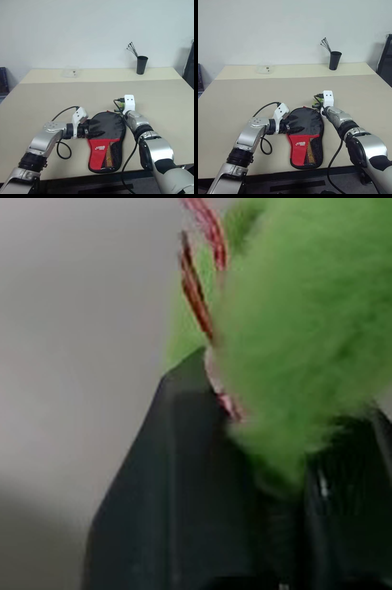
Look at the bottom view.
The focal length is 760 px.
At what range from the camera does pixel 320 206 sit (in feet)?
0.206

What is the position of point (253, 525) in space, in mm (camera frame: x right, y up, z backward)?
(5, -10, -62)

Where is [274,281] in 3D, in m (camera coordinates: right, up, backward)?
(0.007, 0.010, -0.065)

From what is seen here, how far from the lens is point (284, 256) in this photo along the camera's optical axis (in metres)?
0.064

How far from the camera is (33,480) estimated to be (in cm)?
11.9

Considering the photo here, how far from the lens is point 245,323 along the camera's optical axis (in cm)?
6.7

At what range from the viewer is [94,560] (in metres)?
0.063

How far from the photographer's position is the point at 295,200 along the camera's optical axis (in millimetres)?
65

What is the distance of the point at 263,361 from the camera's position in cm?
6.6

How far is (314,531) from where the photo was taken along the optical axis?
0.064 meters

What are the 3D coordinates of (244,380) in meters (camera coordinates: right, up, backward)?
(0.004, 0.001, -0.067)

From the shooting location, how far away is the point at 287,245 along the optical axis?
65mm
